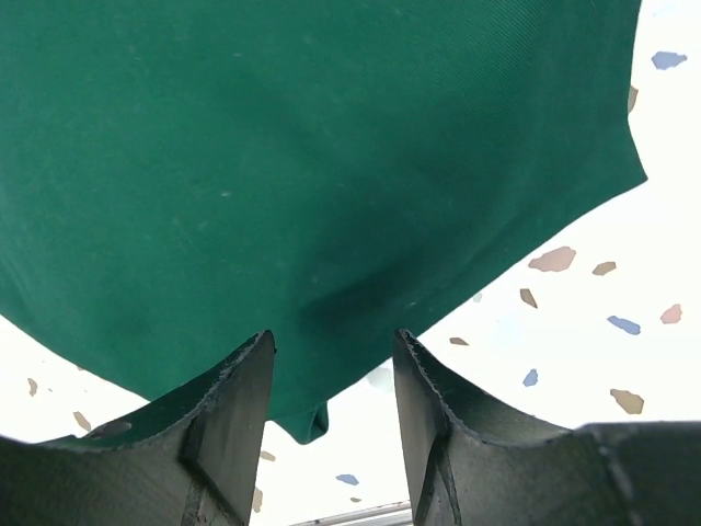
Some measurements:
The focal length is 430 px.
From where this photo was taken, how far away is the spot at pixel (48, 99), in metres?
0.158 metres
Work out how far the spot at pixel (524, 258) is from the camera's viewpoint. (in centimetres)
20.5 centimetres
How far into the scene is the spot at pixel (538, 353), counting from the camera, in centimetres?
21.9 centimetres
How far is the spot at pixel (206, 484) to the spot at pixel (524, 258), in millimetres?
172 millimetres
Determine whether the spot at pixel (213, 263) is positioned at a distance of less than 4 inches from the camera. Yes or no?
no
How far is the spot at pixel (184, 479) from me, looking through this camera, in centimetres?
6.8 centimetres
